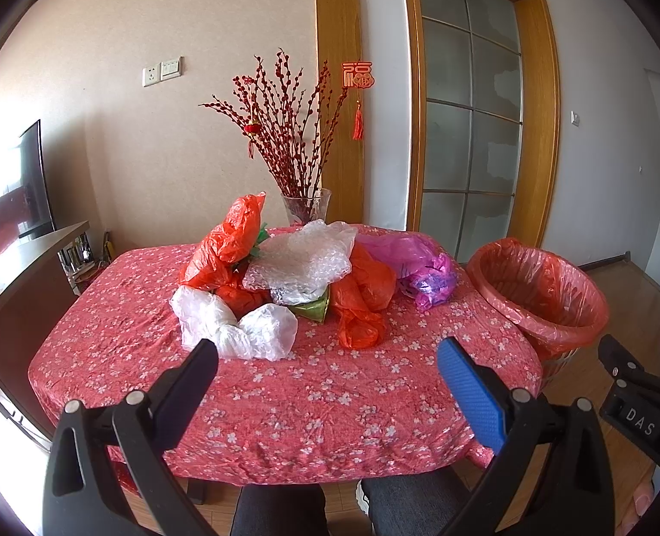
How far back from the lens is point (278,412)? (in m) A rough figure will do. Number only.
0.20
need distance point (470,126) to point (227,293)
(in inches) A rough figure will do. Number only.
61
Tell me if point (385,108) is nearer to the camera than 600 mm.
No
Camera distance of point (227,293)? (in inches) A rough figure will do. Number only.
11
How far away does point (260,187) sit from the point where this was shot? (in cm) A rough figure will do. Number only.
94
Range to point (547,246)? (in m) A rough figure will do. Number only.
1.33
